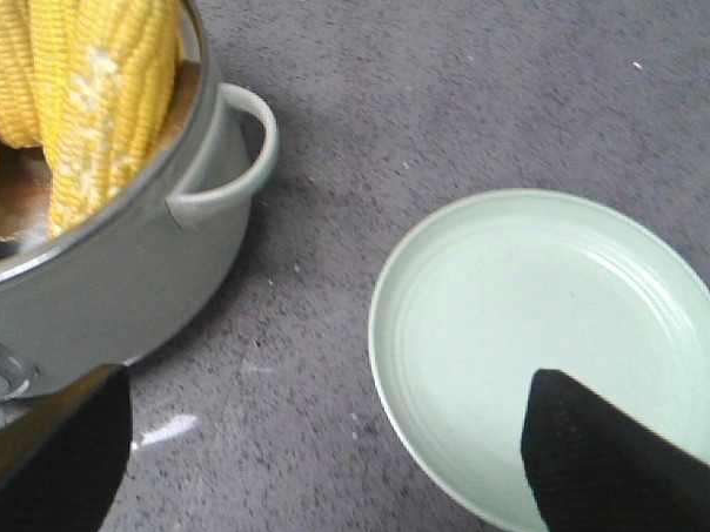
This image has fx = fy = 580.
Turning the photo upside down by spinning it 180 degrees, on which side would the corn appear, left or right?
right
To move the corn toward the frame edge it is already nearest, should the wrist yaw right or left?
right
